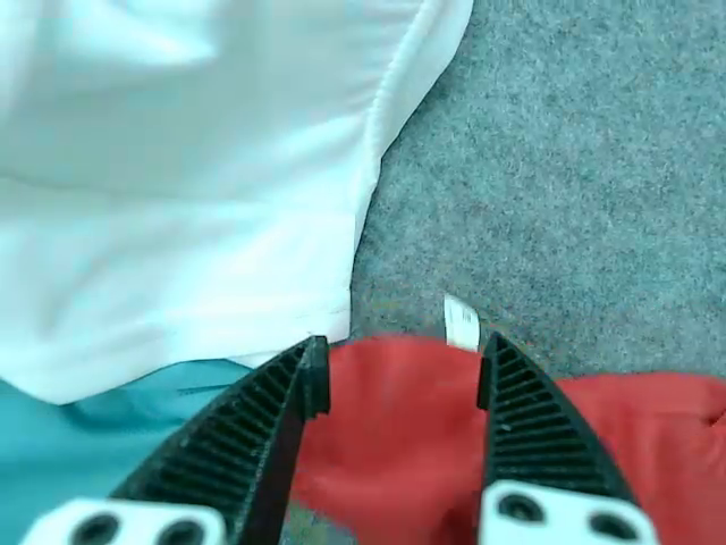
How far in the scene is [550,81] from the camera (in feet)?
0.706

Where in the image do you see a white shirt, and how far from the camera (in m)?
[171,170], 0.138 m

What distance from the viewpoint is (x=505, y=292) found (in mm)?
201

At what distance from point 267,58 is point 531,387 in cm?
10.4

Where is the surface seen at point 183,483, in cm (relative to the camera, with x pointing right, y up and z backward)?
(-2.7, -3.5, -8.4)

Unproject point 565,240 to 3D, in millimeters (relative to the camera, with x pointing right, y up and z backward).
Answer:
(87, 11, -209)

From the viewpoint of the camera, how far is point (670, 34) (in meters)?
0.231

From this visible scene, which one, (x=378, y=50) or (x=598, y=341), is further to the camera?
(x=598, y=341)

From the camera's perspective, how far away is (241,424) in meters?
0.099

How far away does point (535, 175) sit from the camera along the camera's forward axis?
20.9 cm

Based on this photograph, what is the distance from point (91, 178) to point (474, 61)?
0.153 meters

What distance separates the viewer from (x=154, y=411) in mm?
150

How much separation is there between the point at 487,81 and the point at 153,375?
0.543 feet

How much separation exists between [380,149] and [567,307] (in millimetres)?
98

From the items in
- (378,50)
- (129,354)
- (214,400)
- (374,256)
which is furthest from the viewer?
(374,256)

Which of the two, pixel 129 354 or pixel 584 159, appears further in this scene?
pixel 584 159

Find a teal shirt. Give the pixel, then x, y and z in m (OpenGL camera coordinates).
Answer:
[115, 454], at (-0.067, -0.053, -0.147)

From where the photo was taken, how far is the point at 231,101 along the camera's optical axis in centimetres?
13.7

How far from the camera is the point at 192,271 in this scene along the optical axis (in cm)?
14.3
